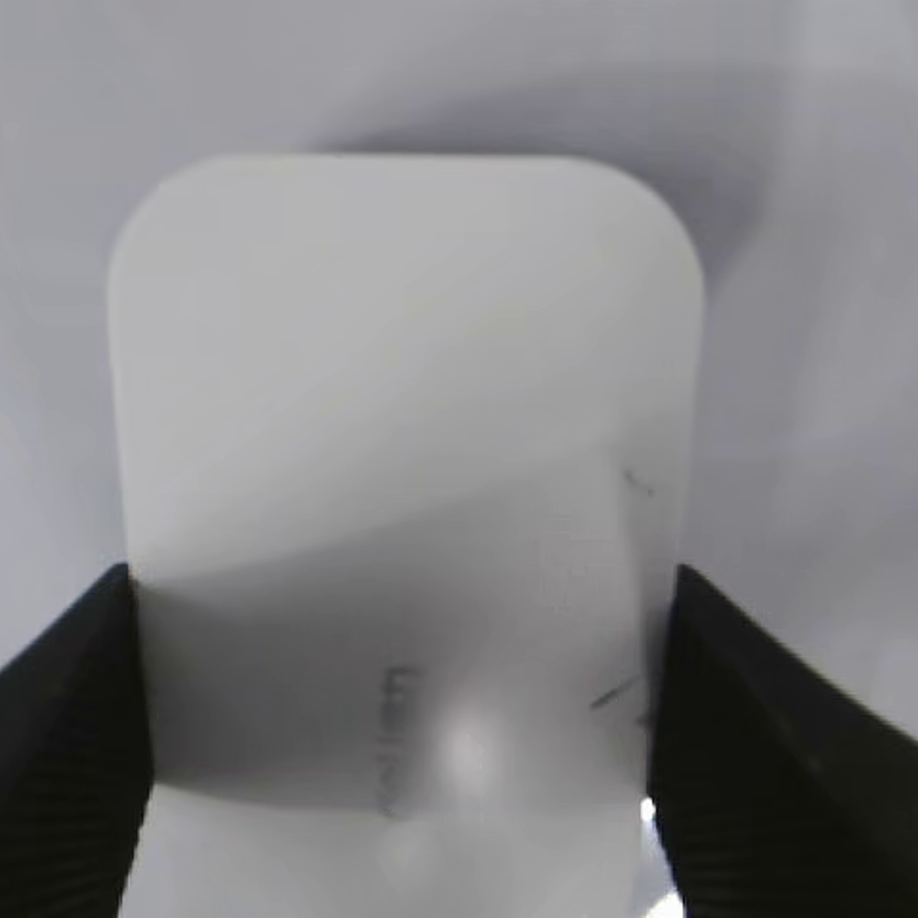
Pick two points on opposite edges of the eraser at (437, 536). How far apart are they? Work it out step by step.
True span ≈ 5.9 cm
Opposite edges: (127, 536), (672, 536)
Span in pixels = 672 - 127 = 545 px
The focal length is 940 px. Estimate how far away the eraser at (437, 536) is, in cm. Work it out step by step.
Depth = focal length · true span / span in pixels = 940 · 5.9 / 545 = 10.2 cm
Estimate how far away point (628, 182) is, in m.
0.092
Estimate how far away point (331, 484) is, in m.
0.101
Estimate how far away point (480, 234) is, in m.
0.094
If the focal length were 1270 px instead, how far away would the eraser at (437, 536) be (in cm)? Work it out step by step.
Depth = focal length · true span / span in pixels = 1270 · 5.9 / 545 = 13.7 cm
